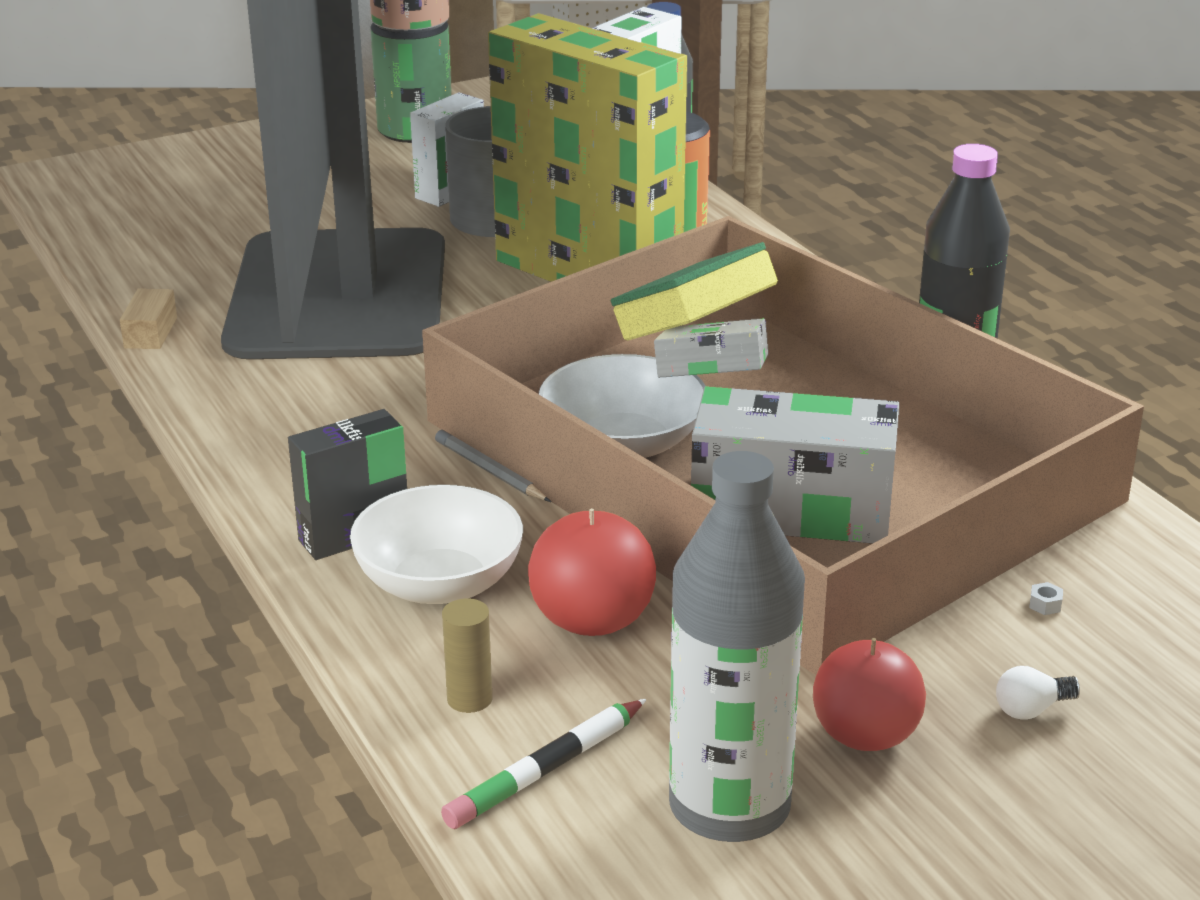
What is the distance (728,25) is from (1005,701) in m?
2.753

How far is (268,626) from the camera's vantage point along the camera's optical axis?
2265 millimetres

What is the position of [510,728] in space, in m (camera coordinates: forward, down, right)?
(1.114, 0.161, -0.052)

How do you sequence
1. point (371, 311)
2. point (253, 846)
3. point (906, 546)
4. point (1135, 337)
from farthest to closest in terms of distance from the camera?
point (1135, 337), point (253, 846), point (371, 311), point (906, 546)

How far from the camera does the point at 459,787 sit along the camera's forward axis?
1.070 metres

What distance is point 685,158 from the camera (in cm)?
156.8

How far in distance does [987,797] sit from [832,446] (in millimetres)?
268

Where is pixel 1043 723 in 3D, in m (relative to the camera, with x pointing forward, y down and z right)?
(1.115, 0.158, 0.256)

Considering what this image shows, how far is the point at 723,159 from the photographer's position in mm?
3456

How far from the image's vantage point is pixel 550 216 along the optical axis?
5.169 ft

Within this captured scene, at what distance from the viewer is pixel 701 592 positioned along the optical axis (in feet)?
3.150

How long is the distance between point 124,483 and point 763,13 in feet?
3.805

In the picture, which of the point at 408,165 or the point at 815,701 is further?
the point at 408,165

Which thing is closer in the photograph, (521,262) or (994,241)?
(994,241)

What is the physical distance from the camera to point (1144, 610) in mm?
1209

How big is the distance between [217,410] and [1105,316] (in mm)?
1840

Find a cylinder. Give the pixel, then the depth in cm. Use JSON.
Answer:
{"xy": [467, 655], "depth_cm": 110.4}

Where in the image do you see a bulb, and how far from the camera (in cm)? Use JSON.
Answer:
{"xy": [1032, 691], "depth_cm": 110.0}

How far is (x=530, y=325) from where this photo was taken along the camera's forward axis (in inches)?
56.55
